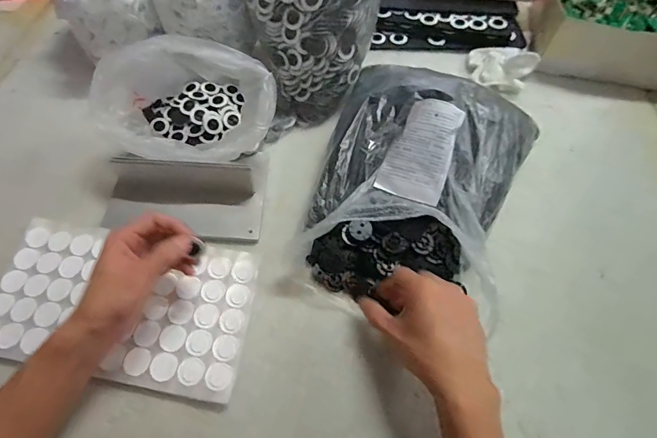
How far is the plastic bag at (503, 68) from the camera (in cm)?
63.6
